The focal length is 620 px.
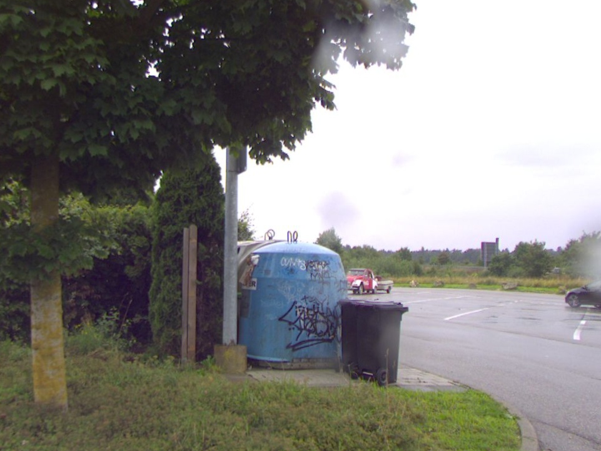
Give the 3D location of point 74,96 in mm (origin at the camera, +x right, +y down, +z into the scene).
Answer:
(-1367, -756, 3652)

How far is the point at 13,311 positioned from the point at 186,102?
534 cm

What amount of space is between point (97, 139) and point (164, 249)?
4436 mm

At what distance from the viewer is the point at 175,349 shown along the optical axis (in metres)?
8.02

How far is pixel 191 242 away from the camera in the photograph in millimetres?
8044

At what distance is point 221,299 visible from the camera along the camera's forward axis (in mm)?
8376

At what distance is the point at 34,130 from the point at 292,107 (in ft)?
6.21

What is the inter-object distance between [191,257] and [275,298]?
1.22 metres

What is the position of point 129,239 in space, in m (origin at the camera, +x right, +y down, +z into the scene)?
(-2.65, 0.20, 9.37)

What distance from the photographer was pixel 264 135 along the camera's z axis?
5719 millimetres

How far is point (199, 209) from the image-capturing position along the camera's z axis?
8162mm

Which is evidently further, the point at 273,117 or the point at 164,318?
the point at 164,318

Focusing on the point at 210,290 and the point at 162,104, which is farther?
the point at 210,290

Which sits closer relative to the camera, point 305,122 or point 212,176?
point 305,122

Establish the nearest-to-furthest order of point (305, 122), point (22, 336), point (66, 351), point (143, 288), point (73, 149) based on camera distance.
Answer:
point (73, 149)
point (305, 122)
point (66, 351)
point (22, 336)
point (143, 288)

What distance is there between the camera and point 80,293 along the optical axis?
8.90 m

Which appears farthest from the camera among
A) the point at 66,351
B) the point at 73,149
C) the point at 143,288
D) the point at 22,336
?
the point at 143,288

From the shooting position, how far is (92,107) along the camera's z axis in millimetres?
3812

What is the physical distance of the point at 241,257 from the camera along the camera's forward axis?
945 centimetres

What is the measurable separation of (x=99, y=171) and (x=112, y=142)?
0.32m

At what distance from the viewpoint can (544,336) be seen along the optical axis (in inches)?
573

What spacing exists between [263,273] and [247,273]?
0.91ft

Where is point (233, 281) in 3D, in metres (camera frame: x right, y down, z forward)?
(-0.86, 0.68, 7.87)
